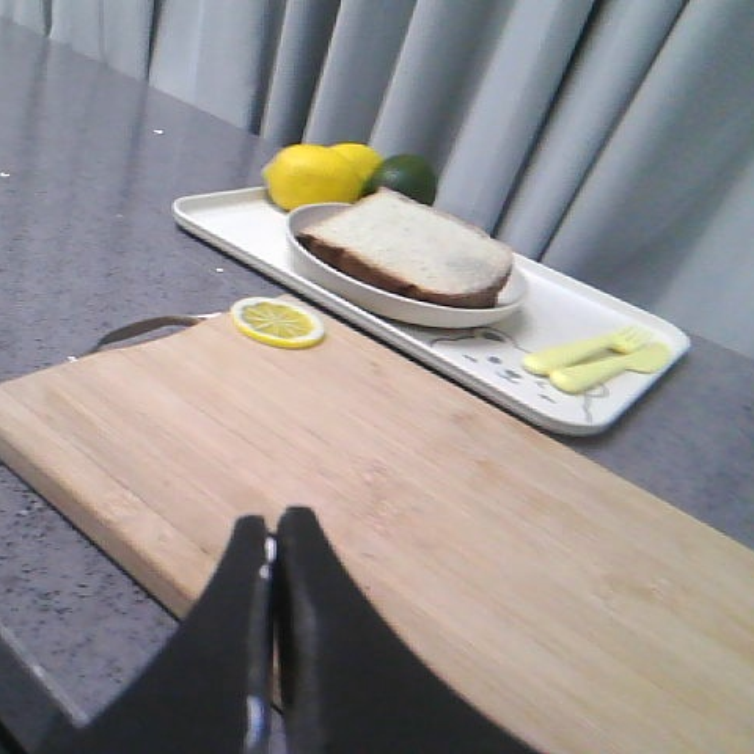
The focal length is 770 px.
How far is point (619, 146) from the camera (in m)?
0.695
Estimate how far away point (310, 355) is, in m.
0.449
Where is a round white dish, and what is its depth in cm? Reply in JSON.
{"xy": [396, 307], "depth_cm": 52.8}
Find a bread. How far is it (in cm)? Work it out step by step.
Pixel: (390, 242)
Endpoints: (332, 216), (500, 288)
Apparent size = √((500 − 332)² + (288 − 216)²) = 183 px
Real size ≈ 13.6 cm
Depth = focal length × real size / apparent size = 770 × 13.6 / 183 = 57.2 cm
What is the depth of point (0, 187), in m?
0.614
